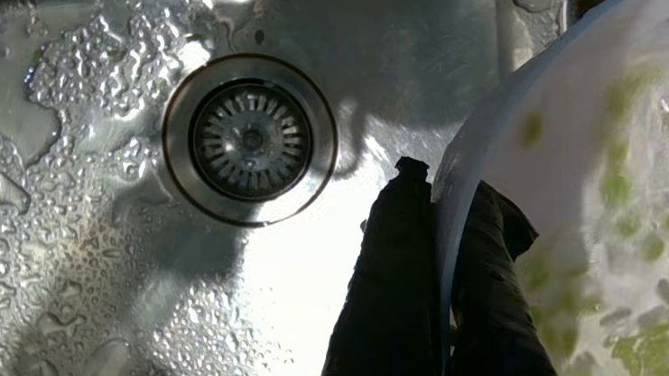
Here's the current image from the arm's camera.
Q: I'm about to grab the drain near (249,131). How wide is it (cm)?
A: 11.0 centimeters
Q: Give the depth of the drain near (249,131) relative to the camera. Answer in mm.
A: 390 millimeters
